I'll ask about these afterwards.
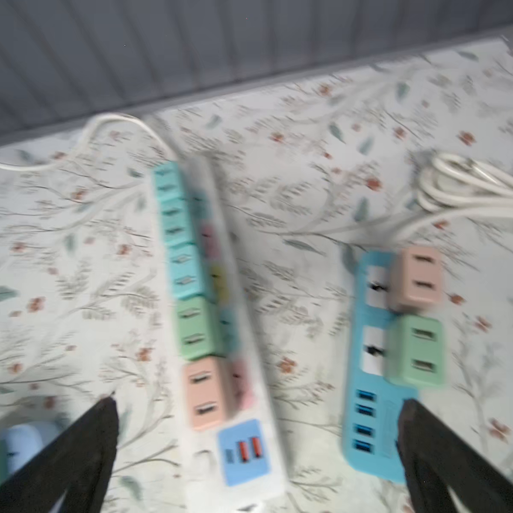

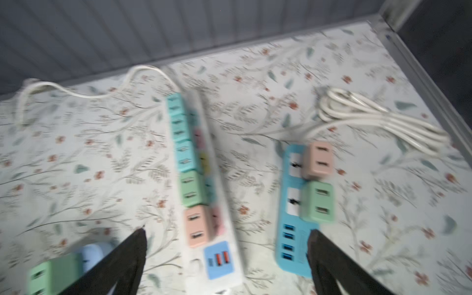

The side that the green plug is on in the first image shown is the right.
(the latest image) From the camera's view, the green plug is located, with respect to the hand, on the right.
